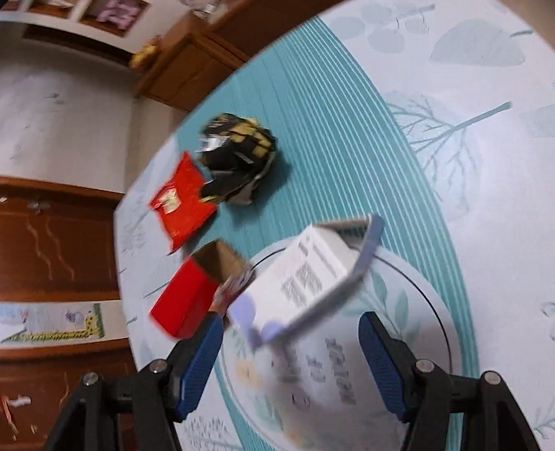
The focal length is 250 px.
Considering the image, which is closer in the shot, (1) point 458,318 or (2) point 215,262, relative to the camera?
(1) point 458,318

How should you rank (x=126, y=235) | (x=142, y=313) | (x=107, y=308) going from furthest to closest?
1. (x=107, y=308)
2. (x=126, y=235)
3. (x=142, y=313)

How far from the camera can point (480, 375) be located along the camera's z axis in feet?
0.29

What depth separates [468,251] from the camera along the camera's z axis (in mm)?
109

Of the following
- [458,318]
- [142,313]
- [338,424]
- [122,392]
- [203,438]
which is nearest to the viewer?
[122,392]

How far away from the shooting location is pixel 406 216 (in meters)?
0.13

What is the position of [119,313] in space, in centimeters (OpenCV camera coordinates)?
(-117.3, 60.8, 149.1)

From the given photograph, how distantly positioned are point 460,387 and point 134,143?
2.73 m

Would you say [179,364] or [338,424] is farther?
[338,424]

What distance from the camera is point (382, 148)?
147 millimetres

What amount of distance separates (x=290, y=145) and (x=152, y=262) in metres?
0.24

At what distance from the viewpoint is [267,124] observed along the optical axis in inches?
8.18

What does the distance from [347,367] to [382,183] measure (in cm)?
12.2

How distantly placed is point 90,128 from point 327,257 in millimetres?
2649

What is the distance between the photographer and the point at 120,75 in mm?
2189

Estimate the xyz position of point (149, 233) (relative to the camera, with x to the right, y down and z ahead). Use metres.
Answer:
(-0.177, 0.008, 0.316)

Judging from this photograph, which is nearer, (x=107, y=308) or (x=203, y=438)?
(x=203, y=438)

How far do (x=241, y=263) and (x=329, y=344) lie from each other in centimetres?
9.3

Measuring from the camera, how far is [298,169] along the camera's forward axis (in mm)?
183

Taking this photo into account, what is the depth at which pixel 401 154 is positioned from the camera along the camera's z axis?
0.457ft

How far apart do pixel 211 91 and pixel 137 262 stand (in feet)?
4.24

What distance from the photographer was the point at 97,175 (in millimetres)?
1771

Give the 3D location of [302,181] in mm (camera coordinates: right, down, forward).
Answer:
(18, -32, 180)
